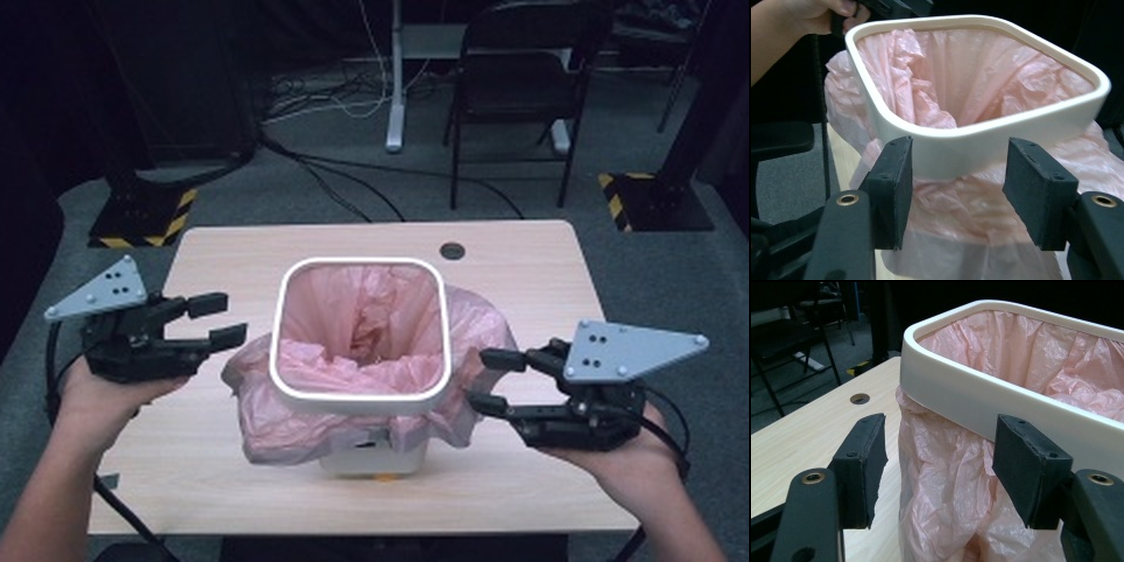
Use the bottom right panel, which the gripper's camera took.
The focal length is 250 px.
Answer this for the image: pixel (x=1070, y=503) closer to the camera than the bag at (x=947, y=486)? Yes.
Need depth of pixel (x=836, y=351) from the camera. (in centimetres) Maybe 213.7 centimetres.
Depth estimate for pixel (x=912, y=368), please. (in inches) It's about 6.1 inches away.
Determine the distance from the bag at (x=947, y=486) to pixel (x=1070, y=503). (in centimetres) roughly 9.0 centimetres
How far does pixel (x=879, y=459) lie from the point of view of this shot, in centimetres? I'd say 9.3 centimetres.
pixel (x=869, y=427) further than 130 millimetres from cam No.
